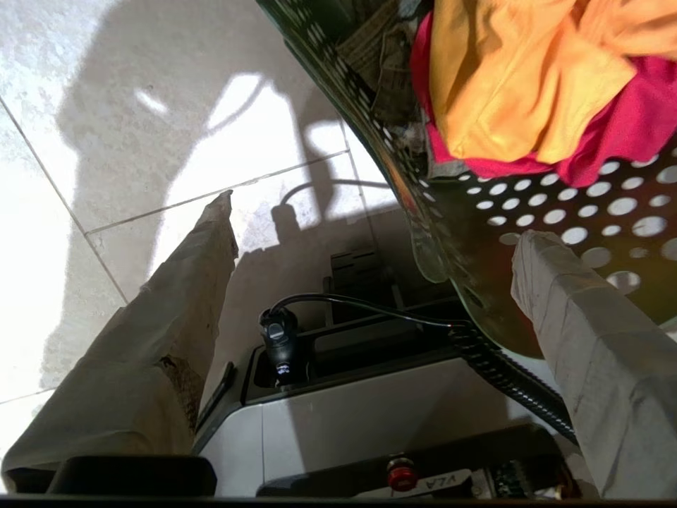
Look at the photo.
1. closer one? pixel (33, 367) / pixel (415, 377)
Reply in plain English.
Between pixel (33, 367) and pixel (415, 377), the one more in the foreground is pixel (415, 377).
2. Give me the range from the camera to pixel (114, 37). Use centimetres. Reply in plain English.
From where the picture was taken, pixel (114, 37) is about 49.3 cm away.
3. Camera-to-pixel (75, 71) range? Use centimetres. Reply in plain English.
The camera is separated from pixel (75, 71) by 50.2 cm.
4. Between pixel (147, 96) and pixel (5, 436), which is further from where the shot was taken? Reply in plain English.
In terms of distance to the camera, between pixel (5, 436) and pixel (147, 96) the larger belongs to pixel (5, 436).
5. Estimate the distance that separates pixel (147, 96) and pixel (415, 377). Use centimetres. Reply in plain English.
The straight-line distance between pixel (147, 96) and pixel (415, 377) is 42.1 cm.
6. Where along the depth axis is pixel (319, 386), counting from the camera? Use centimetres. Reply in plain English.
Measured from the camera, pixel (319, 386) is 38.1 cm away.
